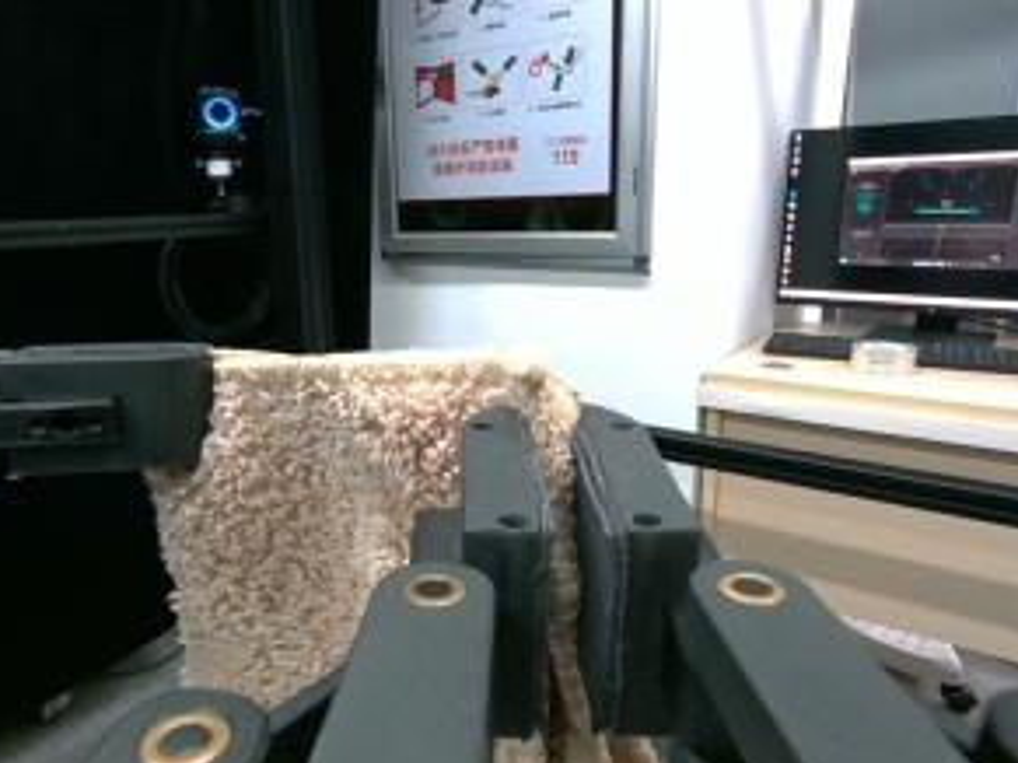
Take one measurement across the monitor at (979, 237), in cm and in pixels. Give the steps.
Real size ≈ 35.7 cm
Edge pixels: (971, 121), (986, 316)
Apparent size = √((986 − 971)² + (316 − 121)²) = 196 px
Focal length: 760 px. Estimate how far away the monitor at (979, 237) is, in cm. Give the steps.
Depth = focal length × real size ÷ apparent size = 760 × 35.7 ÷ 196 = 138.4 cm
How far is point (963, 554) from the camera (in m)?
1.203
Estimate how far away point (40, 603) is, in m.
1.508
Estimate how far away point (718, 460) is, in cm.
104.6
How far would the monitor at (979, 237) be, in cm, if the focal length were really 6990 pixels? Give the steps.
Depth = focal length × real size ÷ apparent size = 6990 × 35.7 ÷ 196 = 1273.2 cm
